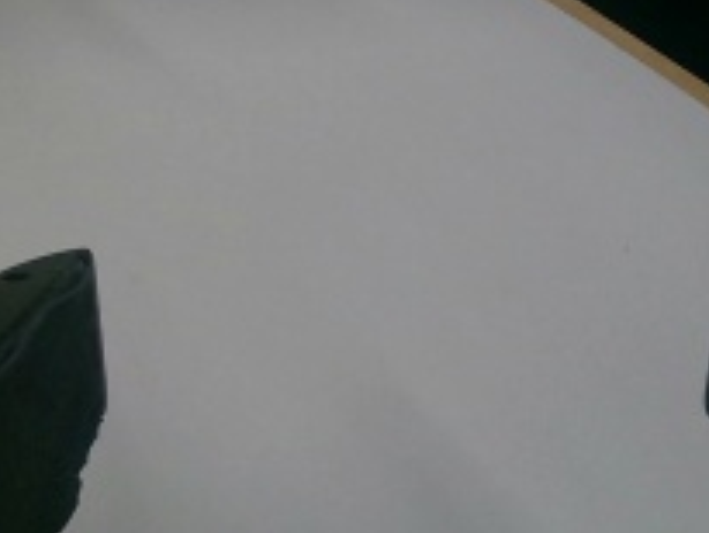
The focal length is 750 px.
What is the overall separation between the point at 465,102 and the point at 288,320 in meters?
0.17

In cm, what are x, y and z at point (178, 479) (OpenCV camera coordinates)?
(-3.9, 4.7, 16.7)

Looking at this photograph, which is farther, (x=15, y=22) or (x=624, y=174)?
(x=624, y=174)

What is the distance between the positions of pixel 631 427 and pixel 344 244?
0.335 feet

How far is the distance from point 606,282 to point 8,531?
23.7cm

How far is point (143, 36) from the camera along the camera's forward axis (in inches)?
11.64

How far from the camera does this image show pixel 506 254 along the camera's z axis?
10.44 inches

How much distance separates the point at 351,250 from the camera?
0.24 meters

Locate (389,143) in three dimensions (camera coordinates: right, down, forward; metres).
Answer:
(0.014, -0.048, 0.295)

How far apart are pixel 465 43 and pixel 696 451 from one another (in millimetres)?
243

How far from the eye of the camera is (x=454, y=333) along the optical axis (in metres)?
0.23

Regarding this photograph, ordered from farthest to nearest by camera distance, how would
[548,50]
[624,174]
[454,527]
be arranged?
[548,50], [624,174], [454,527]

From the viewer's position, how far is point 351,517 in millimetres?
173

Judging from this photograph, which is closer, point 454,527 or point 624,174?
point 454,527

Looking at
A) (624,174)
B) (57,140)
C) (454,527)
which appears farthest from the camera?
(624,174)

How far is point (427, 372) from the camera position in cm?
21.4

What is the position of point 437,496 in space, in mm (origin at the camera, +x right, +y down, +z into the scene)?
(20, 56, 185)

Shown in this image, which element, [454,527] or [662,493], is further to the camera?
[662,493]

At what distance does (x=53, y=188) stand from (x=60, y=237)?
0.80 inches

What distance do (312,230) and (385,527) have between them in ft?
0.33

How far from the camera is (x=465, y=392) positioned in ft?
0.70

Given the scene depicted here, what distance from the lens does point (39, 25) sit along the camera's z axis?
0.28m

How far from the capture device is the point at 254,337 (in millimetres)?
203
